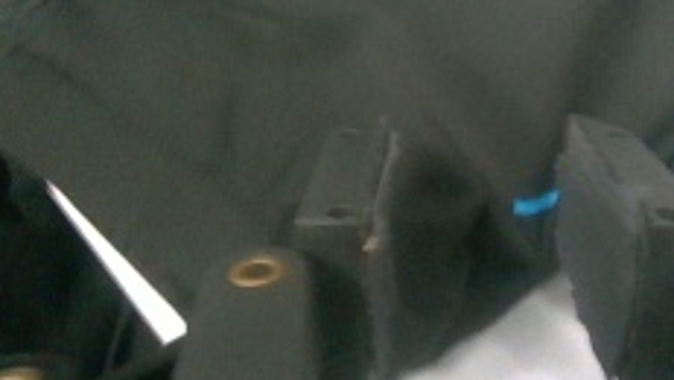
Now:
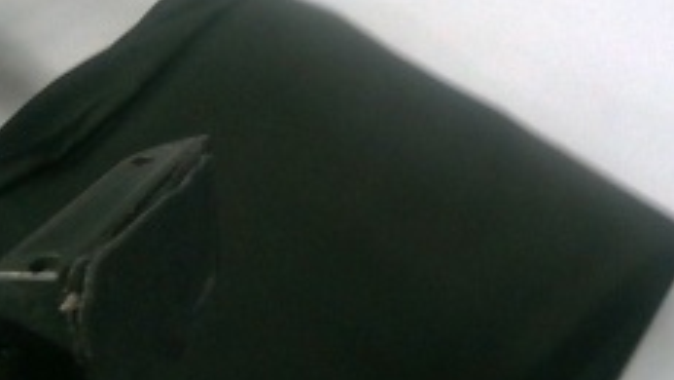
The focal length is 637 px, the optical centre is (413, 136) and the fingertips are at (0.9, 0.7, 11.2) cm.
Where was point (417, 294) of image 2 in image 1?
[585, 18]
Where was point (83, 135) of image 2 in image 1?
out of view
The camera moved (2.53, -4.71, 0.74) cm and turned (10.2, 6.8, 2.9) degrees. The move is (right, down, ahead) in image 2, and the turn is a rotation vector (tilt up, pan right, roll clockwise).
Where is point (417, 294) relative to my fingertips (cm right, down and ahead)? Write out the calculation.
In image 1: (585, 18)
Lens distortion: small
Corrected for the turn = (585, 18) rotated by (-10.2, -6.8, -2.9) degrees = (501, 128)
Shift in y = 128 − 294 = -166 px
Pixels from centre = 128 − 136 = -8 px
Depth = (focal length × move down − pixels from centre × move ahead) ÷ shift = (637 × (-4.71) − (-8) × 0.74) ÷ (-166) = (-3000.27 − (-5.92)) ÷ (-166) = -2994.35 ÷ (-166) = 18.0 cm
Right of the camera = (x − centre x) × depth ÷ focal length = (417 − 413) × 18.0 ÷ 637 = 0.1 cm
Down from the camera = (y − centre y) × depth ÷ focal length = (294 − 136) × 18.0 ÷ 637 = 4.5 cm
Offset = (right, down, depth) − fingertips = (0.1, 4.5, 18.0) − (0.9, 0.7, 11.2) = (-0.8, 3.8, 6.8) cm
Between the fingers? no
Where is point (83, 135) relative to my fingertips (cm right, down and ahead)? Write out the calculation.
In image 1: out of view, so can't triangulate
Estimated depth ≈ 21.6 cm
Right of the camera = (x − centre x) × depth ÷ focal length = (83 − 413) × 21.6 ÷ 637 = -11.2 cm
Down from the camera = (y − centre y) × depth ÷ focal length = (135 − 136) × 21.6 ÷ 637 = 0.0 cm
Offset = (right, down, depth) − fingertips = (-11.2, 0.0, 21.6) − (0.9, 0.7, 11.2) = (-12.1, -0.7, 10.4) cm
Between the fingers? no
